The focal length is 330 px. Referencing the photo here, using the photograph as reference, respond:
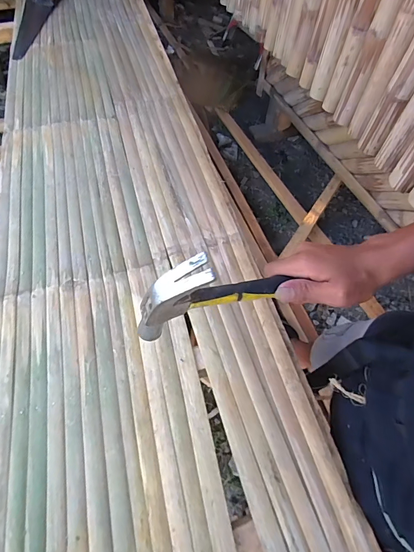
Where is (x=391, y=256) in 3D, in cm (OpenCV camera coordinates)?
(19.1, -2.4, 35.3)

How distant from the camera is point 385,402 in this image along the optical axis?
399mm

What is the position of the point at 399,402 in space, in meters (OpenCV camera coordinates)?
(0.197, 0.125, 0.372)

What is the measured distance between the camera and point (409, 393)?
34.7cm

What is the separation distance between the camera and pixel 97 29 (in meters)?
1.06

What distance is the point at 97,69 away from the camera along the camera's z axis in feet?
3.08

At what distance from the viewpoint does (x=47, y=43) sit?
38.64 inches

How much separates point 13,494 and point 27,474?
0.02 meters

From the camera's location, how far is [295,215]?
1.76 m

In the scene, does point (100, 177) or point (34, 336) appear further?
point (100, 177)

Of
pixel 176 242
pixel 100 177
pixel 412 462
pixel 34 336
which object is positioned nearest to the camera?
pixel 412 462

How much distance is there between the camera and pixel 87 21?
1.08m

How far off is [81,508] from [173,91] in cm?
93.4

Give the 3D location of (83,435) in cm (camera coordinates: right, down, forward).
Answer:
(-17.1, 21.3, 49.2)

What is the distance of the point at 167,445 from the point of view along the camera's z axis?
48.9cm

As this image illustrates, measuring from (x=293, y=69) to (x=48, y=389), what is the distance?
1088 mm

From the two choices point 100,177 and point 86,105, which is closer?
point 100,177

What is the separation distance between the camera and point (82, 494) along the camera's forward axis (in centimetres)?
46.4

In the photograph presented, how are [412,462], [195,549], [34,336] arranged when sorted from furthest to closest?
1. [34,336]
2. [195,549]
3. [412,462]

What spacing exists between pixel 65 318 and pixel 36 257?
0.479 feet

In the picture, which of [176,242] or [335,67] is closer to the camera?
[176,242]

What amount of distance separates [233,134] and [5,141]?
147.0cm

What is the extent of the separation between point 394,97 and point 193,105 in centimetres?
192.9
